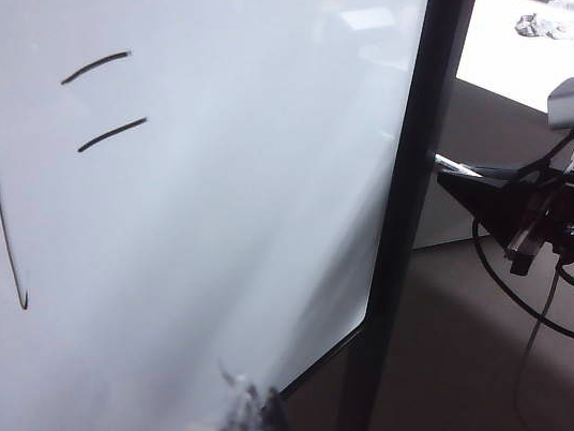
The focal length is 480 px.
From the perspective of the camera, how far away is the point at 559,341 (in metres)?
1.287

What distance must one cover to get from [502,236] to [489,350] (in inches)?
40.38

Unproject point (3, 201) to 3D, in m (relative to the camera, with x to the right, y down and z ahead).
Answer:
(-0.102, -0.005, 0.180)

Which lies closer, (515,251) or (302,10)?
(302,10)

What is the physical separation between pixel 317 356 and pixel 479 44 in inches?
30.76

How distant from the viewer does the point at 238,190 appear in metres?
0.268

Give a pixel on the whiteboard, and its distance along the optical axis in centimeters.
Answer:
[222,167], 25.1 centimeters

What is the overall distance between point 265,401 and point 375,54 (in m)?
0.296

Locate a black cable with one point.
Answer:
(510, 295)

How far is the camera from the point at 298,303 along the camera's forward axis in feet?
1.251

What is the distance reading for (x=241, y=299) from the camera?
1.051ft

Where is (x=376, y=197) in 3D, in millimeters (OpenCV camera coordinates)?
(73, -14, 395)

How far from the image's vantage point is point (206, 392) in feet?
1.121

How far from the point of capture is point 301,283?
1.213 ft

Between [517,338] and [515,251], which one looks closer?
[515,251]

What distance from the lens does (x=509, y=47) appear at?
95.5cm

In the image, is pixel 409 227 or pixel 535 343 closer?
pixel 409 227

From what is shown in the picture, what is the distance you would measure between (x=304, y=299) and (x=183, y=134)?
0.203 metres

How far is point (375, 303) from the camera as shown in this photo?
0.493 meters
